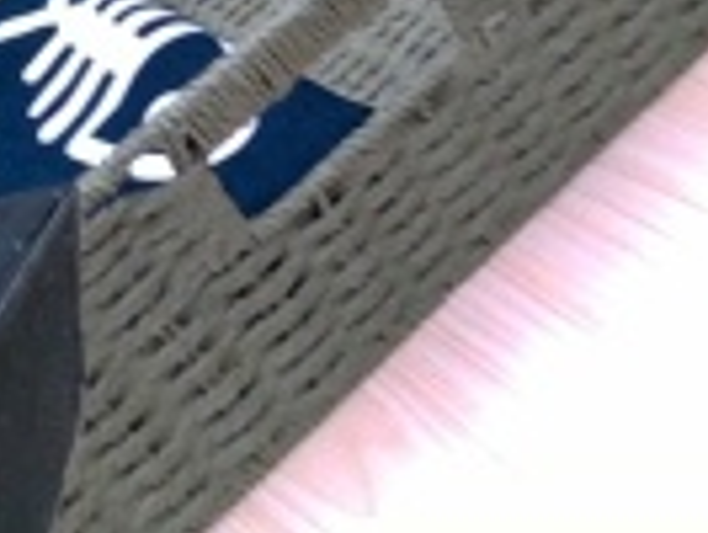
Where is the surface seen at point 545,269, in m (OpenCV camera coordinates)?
(0.059, 0.000, 0.360)

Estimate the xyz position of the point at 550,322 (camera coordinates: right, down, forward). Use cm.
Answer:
(5.8, 1.6, 34.7)

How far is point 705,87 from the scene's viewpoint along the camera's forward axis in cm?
38.3

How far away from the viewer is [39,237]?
0.086 metres

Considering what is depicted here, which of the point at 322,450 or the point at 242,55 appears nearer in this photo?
the point at 242,55

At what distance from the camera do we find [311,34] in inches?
11.43

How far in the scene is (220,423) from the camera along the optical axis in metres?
0.329

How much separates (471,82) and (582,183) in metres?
0.065

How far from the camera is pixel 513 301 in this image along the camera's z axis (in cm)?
35.6

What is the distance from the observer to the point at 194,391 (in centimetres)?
31.9

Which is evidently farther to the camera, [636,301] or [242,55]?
[636,301]

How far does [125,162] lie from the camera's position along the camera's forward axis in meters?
0.274

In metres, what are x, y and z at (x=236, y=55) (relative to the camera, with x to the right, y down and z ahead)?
(-0.029, -0.052, 0.283)

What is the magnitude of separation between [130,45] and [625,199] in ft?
0.598

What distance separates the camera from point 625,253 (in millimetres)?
353

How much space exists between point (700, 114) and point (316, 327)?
0.146m

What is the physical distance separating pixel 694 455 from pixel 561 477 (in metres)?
0.035

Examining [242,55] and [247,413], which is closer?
[242,55]

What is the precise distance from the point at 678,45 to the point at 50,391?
332mm

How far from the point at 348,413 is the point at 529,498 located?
0.064 m

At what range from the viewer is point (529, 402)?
33.3cm
